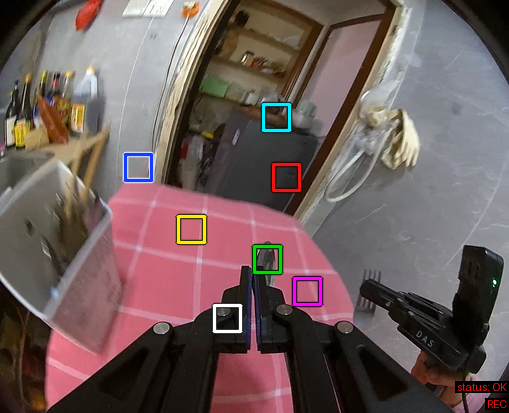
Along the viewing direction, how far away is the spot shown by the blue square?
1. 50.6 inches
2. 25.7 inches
2. 25.7 inches
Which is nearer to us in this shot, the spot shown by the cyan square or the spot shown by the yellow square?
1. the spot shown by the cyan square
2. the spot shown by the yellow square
2. the spot shown by the yellow square
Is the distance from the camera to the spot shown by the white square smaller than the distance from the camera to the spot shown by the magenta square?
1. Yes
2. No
1. Yes
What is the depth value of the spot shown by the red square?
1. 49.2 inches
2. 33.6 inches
1. 49.2 inches
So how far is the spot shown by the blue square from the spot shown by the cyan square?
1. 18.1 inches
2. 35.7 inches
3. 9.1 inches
2. 35.7 inches
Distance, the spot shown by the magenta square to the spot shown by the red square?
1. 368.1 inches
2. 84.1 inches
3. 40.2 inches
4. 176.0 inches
3. 40.2 inches
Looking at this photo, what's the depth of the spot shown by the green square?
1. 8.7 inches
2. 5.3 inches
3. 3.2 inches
2. 5.3 inches
